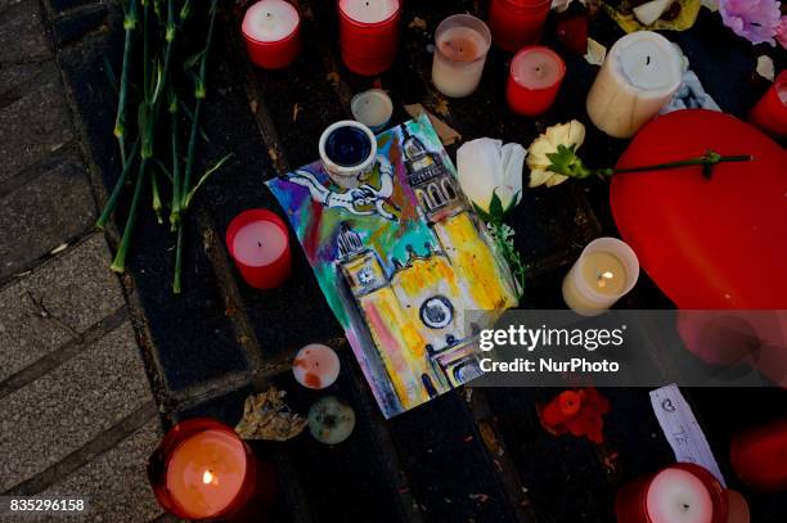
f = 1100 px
Estimate the camera's range to the watercolor painting. [cm] Return JSON.
Answer:
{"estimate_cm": 86}
open gripper how much for the white pillar candle @ x=634, y=82? [cm] Return JSON.
Answer:
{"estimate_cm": 6}
From this photo, how wide is the red candle wrapper @ x=266, y=270? [cm] Return JSON.
Answer:
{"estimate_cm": 4}
Is the red candle wrapper @ x=266, y=270 the larger one, or is the watercolor painting? Return JSON.
Answer:
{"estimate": "watercolor painting"}
Tell me the width of the watercolor painting in the real world. [cm] Return JSON.
Answer:
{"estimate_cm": 14}
6.2 cm of clearance, enough for the glass candle holder @ x=459, y=54? Return JSON.
Answer:
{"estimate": true}
